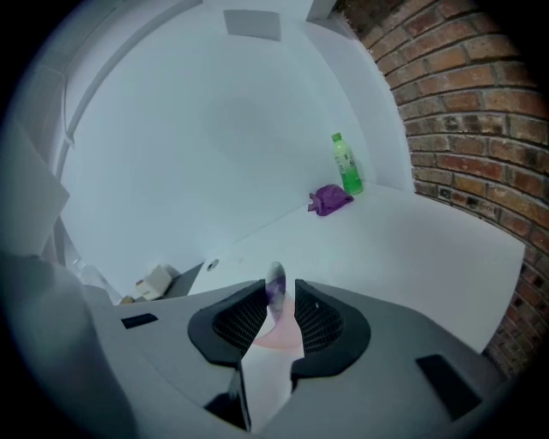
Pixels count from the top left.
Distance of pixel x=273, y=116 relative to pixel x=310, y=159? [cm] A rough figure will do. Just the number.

22

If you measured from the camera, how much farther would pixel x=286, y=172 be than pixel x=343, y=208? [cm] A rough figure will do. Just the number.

11

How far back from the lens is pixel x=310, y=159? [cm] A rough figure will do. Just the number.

47

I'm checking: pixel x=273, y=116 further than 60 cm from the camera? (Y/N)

N

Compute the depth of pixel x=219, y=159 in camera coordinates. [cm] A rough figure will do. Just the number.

43

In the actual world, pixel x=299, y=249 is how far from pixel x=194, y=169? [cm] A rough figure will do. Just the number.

48

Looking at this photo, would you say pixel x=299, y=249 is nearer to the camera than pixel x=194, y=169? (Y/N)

Y

